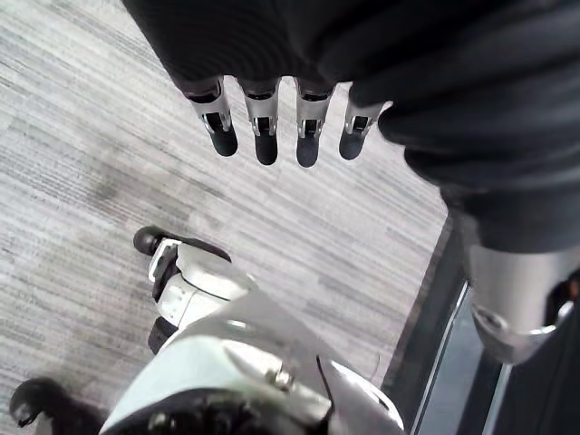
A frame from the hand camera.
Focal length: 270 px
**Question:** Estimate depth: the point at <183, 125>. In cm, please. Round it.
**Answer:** 56

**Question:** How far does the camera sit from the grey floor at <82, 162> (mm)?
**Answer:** 510

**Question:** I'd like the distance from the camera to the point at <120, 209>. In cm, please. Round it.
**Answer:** 52

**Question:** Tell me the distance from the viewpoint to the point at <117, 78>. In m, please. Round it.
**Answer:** 0.53

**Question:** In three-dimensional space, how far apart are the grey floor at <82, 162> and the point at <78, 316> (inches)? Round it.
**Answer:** 11

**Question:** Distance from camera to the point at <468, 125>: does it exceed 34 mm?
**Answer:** Yep.

